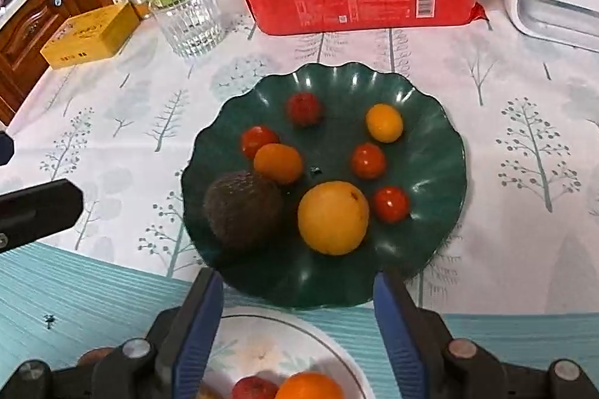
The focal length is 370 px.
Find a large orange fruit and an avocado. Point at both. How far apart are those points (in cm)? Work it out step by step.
Large orange fruit: pixel (333, 218), depth ~ 25.0 cm
Avocado: pixel (243, 210), depth ~ 26.1 cm
Difference across the image ~ 6.3 cm
Depth difference = 26.1 - 25.0 = 1.1 cm
Straight-line distance = sqrt(difference across the image**2 + depth difference**2) = sqrt(6.3**2 + 1.1**2) = 6.4 cm
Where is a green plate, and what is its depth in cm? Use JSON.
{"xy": [443, 151], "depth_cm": 29.3}
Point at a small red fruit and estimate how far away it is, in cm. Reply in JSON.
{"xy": [253, 397], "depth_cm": 21.2}
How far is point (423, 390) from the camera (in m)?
0.068
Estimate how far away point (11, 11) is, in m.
1.004
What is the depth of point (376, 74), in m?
0.349
